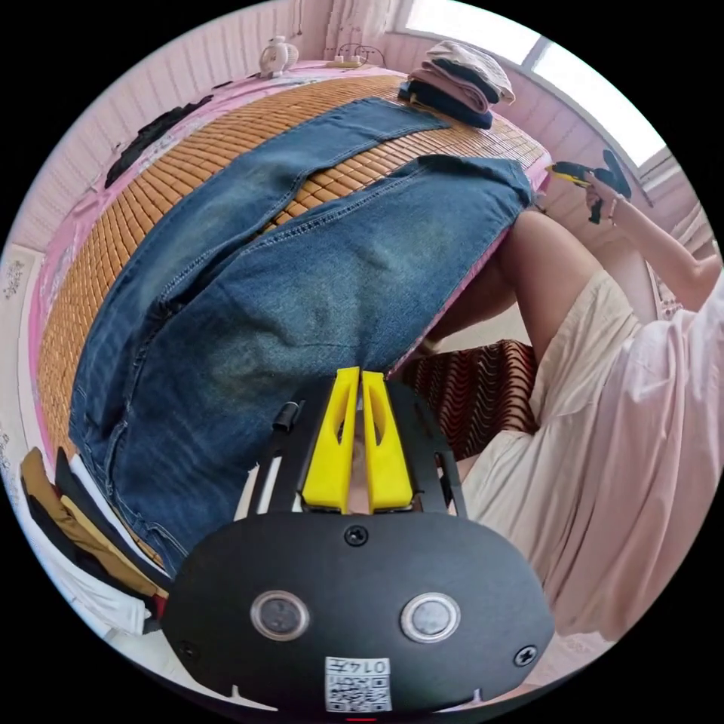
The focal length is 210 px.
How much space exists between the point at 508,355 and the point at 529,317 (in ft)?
0.31

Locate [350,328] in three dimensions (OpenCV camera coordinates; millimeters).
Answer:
(-14, -43, 220)

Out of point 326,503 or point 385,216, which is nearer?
point 326,503

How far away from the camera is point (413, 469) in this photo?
2.69 inches

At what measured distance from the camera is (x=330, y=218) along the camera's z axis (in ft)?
0.75

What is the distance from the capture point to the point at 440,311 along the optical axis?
253 mm

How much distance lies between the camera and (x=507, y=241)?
33.6cm

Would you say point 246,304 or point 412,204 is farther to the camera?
point 412,204

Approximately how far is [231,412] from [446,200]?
16.43 inches

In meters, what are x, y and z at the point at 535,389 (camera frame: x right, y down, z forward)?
(0.256, 0.030, 0.255)

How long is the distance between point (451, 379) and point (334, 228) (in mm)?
357

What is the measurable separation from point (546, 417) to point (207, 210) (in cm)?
56.8

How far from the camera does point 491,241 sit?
281 mm

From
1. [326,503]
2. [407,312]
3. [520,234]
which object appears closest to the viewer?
[326,503]

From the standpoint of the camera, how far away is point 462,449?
33.4 cm

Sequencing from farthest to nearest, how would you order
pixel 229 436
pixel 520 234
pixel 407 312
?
pixel 520 234
pixel 407 312
pixel 229 436

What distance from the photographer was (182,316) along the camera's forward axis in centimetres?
17.0

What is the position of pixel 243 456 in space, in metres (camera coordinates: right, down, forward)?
(-0.123, 0.089, 0.187)

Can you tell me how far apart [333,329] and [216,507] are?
0.26 meters

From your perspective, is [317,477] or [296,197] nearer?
[317,477]

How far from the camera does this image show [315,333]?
212 millimetres

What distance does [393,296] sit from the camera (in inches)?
9.11

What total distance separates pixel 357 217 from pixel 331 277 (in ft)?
0.33
